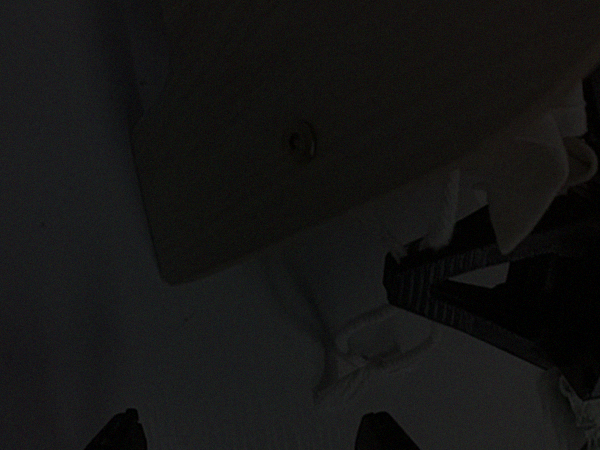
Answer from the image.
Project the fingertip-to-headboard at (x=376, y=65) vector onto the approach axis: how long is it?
3.8 centimeters
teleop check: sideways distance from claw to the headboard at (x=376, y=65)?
right: 2.7 centimeters
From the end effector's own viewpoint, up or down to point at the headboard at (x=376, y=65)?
up
